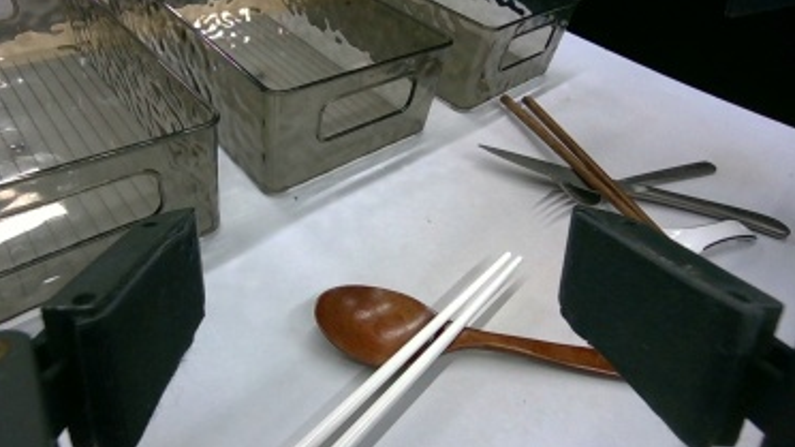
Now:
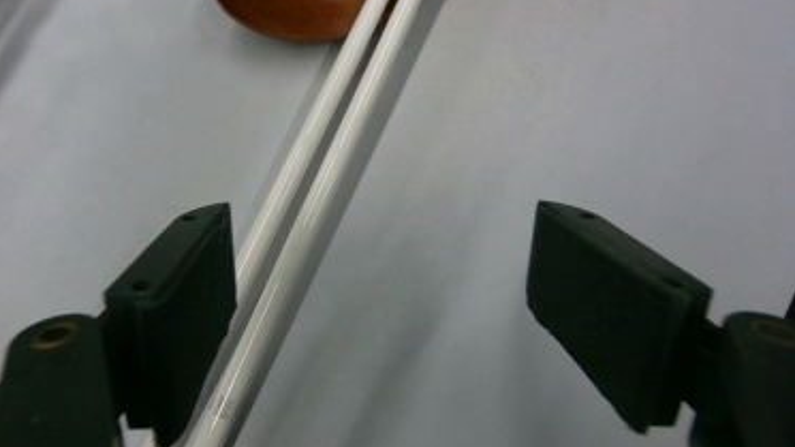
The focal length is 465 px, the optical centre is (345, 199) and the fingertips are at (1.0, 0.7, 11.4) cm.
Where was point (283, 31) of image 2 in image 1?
[343, 345]
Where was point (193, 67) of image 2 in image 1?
[276, 341]
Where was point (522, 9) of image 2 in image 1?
[489, 396]
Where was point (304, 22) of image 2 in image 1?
[357, 347]
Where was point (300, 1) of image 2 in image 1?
[359, 333]
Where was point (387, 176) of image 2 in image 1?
out of view
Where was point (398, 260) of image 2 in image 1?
out of view
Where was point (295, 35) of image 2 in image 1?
[349, 351]
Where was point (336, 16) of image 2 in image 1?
[378, 352]
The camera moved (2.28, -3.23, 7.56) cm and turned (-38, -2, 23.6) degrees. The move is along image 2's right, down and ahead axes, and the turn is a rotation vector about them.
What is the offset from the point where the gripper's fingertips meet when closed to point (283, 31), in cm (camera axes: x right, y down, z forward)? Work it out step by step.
In image 1: (343, 345)
Lens distortion: small
Corrected for the turn = (343, 345) rotated by (38, 2, -23.6) degrees = (353, 18)
Parallax in x = 353 − 283 = 70 px
Pixels from centre = 353 − 345 = 8 px
Depth = (focal length × move right − pixels from centre × move ahead) ÷ parallax = (465 × 2.28 − 8 × 7.56) ÷ 70 = (1060.2 − 60.48) ÷ 70 = 999.72 ÷ 70 = 14.3 cm
Right of the camera = (x − centre x) × depth ÷ focal length = (283 − 345) × 14.3 ÷ 465 = -1.9 cm
Down from the camera = (y − centre y) × depth ÷ focal length = (31 − 199) × 14.3 ÷ 465 = -5.2 cm
Offset = (right, down, depth) − fingertips = (-1.9, -5.2, 14.3) − (1.0, 0.7, 11.4) = (-2.9, -5.9, 2.9) cm
Would closing now pinch that exact spot? no
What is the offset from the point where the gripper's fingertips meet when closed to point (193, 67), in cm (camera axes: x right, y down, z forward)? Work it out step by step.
In image 1: (276, 341)
Lens distortion: small
Corrected for the turn = (276, 341) rotated by (38, 2, -23.6) degrees = (290, 43)
Parallax in x = 290 − 193 = 97 px
Pixels from centre = 290 − 345 = -55 px
Depth = (focal length × move right − pixels from centre × move ahead) ÷ parallax = (465 × 2.28 − (-55) × 7.56) ÷ 97 = (1060.2 − (-415.8)) ÷ 97 = 1476 ÷ 97 = 15.2 cm
Right of the camera = (x − centre x) × depth ÷ focal length = (193 − 345) × 15.2 ÷ 465 = -5.0 cm
Down from the camera = (y − centre y) × depth ÷ focal length = (67 − 199) × 15.2 ÷ 465 = -4.3 cm
Offset = (right, down, depth) − fingertips = (-5.0, -4.3, 15.2) − (1.0, 0.7, 11.4) = (-6.0, -5.0, 3.8) cm
Would closing now pinch that exact spot? no
